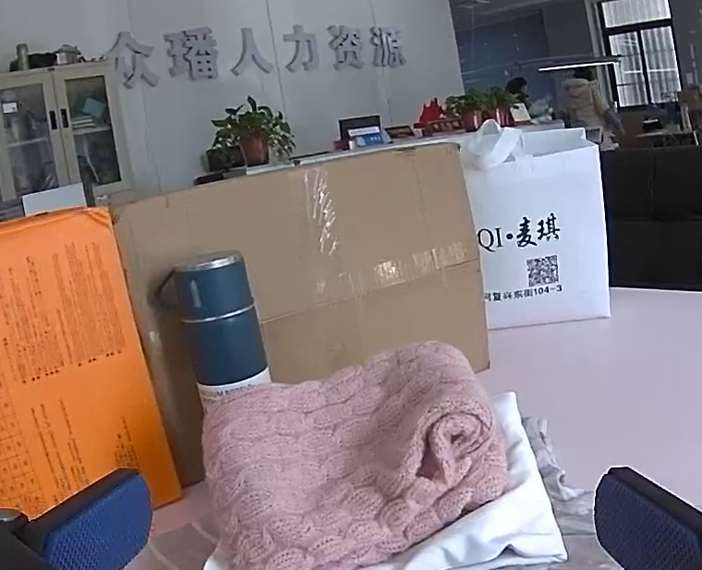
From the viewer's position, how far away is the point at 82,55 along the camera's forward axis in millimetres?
3876

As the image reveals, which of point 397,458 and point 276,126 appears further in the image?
point 276,126

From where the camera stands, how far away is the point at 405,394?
47.1cm

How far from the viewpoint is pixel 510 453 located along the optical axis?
46.8 centimetres

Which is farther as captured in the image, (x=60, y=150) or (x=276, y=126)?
(x=60, y=150)

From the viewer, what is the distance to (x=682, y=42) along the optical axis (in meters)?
5.73

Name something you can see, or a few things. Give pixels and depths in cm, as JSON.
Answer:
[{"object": "orange box", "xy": [41, 360], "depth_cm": 55.6}, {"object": "white bag", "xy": [544, 240], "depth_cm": 91.9}, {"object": "dark teal bottle", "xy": [219, 323], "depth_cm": 57.7}, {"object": "white garment", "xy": [466, 548], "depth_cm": 40.8}, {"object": "pink knitted sweater", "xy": [354, 470], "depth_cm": 45.3}, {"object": "brown cardboard box", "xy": [319, 268], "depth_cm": 71.6}]

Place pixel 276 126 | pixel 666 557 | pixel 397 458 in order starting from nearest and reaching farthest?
pixel 666 557, pixel 397 458, pixel 276 126

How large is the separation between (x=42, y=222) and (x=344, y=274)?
318 mm

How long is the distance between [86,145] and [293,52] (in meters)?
2.03

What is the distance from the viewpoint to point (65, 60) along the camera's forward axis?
12.116 feet

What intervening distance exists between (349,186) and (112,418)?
34.1 cm

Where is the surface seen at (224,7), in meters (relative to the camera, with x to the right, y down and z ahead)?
(-0.931, -2.039, 4.737)

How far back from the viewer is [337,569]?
0.42 meters

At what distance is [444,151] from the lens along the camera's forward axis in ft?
2.60

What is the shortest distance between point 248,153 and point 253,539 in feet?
9.73

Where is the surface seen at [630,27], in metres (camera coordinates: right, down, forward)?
(2.616, -2.455, 5.821)

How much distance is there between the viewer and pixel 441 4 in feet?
20.64
